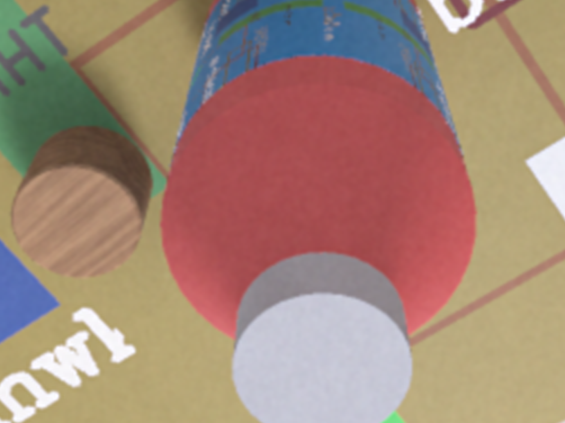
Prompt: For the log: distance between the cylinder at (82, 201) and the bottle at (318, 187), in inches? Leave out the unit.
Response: 5

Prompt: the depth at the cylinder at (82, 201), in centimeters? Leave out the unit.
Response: 32

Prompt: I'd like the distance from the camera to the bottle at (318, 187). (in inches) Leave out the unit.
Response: 8

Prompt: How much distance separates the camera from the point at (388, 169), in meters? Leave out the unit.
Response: 0.21

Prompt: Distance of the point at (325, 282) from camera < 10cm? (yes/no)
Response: no

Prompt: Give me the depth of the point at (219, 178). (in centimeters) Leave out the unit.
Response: 21

